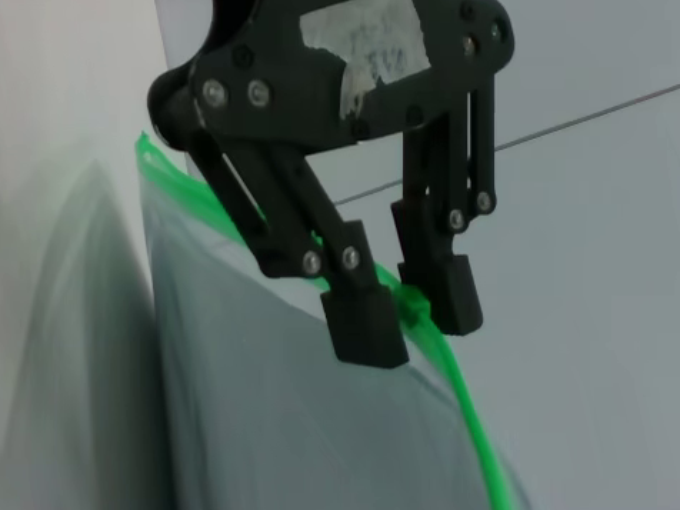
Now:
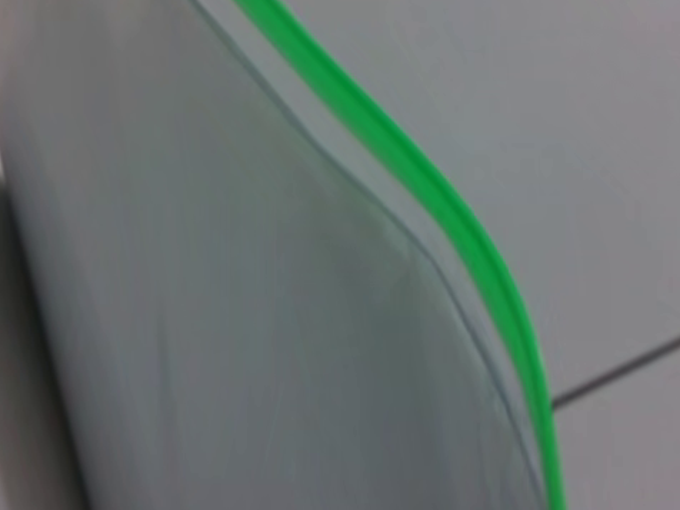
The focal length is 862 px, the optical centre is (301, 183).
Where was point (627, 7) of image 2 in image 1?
out of view
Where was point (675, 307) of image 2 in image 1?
out of view
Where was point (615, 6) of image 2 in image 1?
out of view
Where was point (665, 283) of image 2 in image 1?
out of view
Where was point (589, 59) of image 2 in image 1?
out of view
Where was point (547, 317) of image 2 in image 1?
out of view
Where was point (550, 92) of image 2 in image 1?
out of view
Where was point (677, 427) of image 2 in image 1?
out of view
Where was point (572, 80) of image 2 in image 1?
out of view
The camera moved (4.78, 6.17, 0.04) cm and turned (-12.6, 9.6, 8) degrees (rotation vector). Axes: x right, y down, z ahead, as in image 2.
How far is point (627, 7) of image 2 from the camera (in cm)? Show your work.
Same point in image 1: out of view, so can't triangulate
Depth ≈ 47.3 cm
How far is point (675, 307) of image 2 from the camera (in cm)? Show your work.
Same point in image 1: out of view, so can't triangulate
Depth ≈ 40.6 cm
